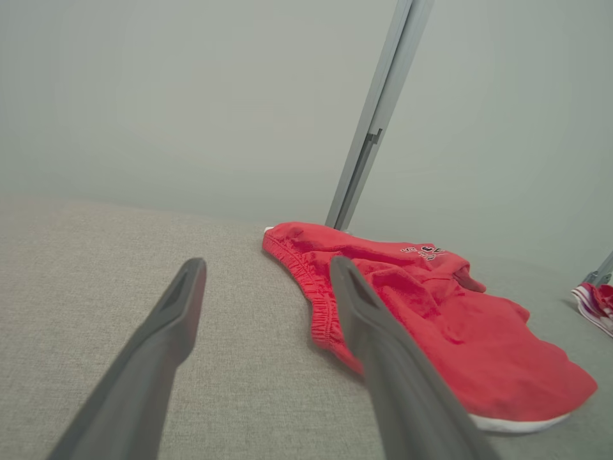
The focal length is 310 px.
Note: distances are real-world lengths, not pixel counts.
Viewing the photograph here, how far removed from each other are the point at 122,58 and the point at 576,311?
0.820 metres

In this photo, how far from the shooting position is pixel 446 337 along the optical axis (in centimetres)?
29.8

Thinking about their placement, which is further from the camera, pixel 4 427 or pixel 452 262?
pixel 452 262

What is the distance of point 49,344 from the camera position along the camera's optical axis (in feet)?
0.614

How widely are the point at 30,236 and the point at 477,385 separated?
415 millimetres

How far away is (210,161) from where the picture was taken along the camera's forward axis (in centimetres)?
65.9

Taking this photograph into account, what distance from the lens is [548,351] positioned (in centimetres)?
29.3

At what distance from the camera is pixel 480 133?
2.591ft

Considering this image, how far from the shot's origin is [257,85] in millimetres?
616

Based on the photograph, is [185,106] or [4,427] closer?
[4,427]

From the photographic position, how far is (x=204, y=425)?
174 mm

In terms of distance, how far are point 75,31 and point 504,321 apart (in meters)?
0.745

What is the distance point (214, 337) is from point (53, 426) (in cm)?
10.9

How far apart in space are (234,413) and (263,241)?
0.208m

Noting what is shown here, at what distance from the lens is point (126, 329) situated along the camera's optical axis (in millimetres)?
214

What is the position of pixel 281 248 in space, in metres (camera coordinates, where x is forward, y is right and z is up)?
(0.349, -0.029, -0.021)

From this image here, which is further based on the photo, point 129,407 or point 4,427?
point 4,427

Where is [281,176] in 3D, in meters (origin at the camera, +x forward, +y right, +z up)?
(0.715, -0.057, 0.122)

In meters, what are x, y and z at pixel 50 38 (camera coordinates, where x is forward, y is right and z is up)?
(0.488, -0.433, 0.328)

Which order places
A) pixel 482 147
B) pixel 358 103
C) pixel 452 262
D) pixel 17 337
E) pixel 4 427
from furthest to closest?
pixel 482 147, pixel 358 103, pixel 452 262, pixel 17 337, pixel 4 427

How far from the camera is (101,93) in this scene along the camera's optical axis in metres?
0.548

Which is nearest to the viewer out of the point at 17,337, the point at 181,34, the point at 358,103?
the point at 17,337

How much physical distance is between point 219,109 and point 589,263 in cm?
125.0
